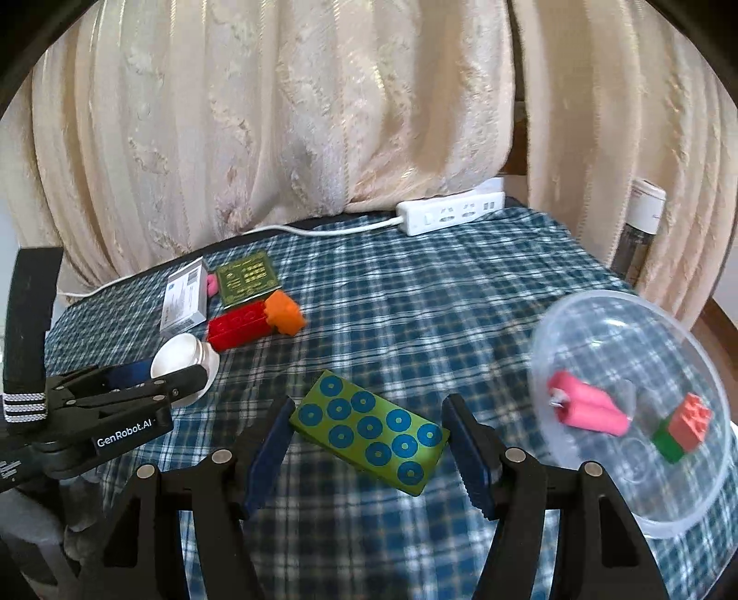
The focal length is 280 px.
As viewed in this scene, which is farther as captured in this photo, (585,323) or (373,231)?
(373,231)

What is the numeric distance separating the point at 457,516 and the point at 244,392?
185 millimetres

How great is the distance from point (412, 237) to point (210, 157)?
363mm

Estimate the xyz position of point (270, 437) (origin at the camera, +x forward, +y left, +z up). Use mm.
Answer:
(83, 32, -36)

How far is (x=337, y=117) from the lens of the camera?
1.012 ft

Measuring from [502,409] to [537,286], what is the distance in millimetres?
165

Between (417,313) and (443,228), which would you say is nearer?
(417,313)

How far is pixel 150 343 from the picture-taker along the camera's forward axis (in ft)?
0.924

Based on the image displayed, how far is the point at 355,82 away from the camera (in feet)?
0.947

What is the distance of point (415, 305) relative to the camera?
27.5cm

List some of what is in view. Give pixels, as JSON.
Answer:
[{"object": "clear plastic bowl", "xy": [600, 323]}, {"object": "red-and-green brick", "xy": [683, 427]}]

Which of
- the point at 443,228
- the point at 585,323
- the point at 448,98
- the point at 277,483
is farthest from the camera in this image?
the point at 443,228

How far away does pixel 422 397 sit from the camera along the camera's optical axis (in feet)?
0.649

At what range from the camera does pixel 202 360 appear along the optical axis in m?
0.184

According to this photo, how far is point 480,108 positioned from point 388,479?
1.280 ft

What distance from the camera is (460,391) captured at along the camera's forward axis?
0.645ft

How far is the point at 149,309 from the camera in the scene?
0.347 metres

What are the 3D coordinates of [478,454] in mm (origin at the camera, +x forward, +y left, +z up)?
(74, -32, -38)
